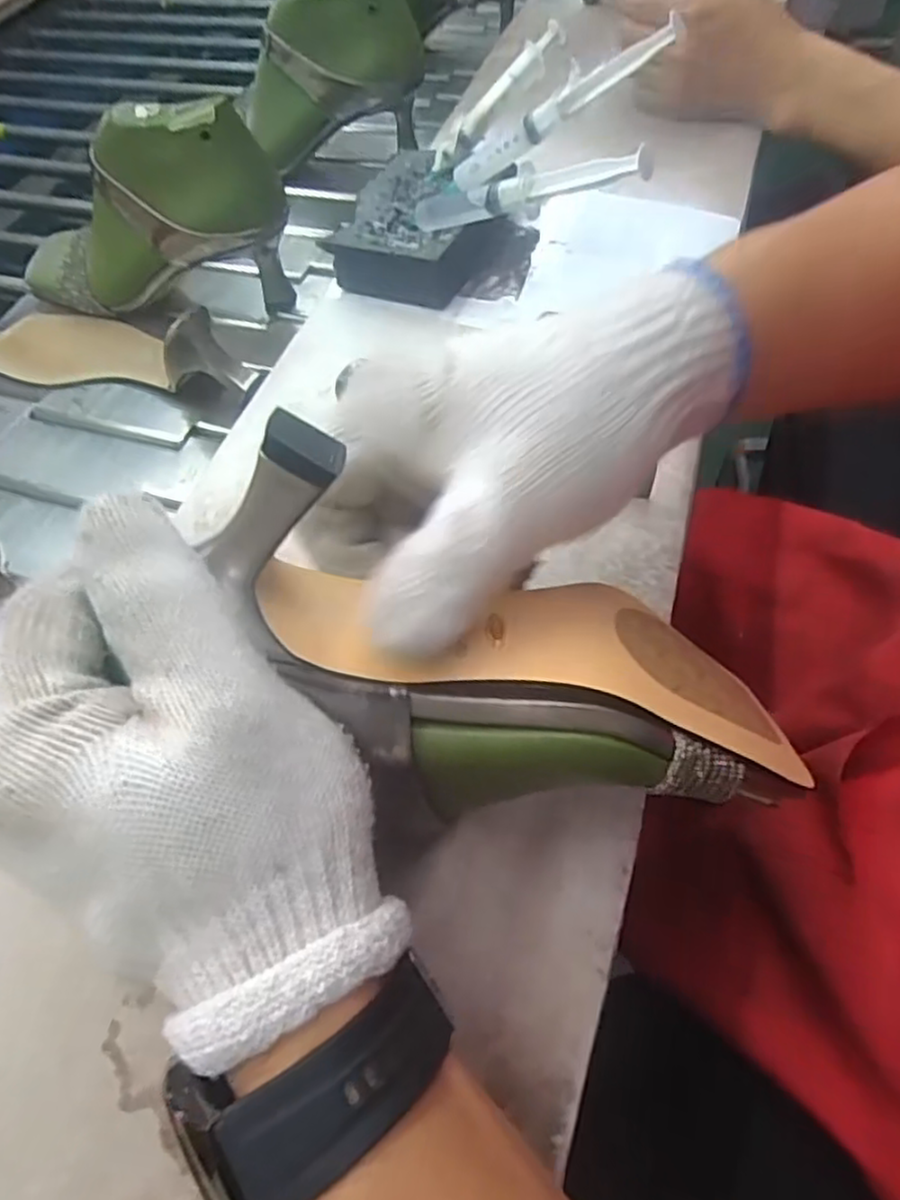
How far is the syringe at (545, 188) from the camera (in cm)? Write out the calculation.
Edges: (414, 216), (651, 156)
True size across the line of sight ~ 13.5 cm
Size in pixels = sqrt((651 - 414)**2 + (216 - 156)**2) = 244 px
Focal length ~ 710 px
Depth = focal length * true size / size in pixels = 710 * 13.5 / 244 = 39.3 cm
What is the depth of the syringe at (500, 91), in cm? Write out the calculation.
Edges: (559, 25), (431, 168)
True size across the line of sight ~ 12.6 cm
Size in pixels = sqrt((559 - 431)**2 + (168 - 25)**2) = 192 px
Depth = focal length * true size / size in pixels = 710 * 12.6 / 192 = 46.6 cm
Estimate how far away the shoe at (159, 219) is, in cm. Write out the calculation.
Edges: (24, 278), (289, 280)
True size across the line of sight ~ 19.1 cm
Size in pixels = sqrt((289 - 24)**2 + (280 - 278)**2) = 265 px
Depth = focal length * true size / size in pixels = 710 * 19.1 / 265 = 51.2 cm
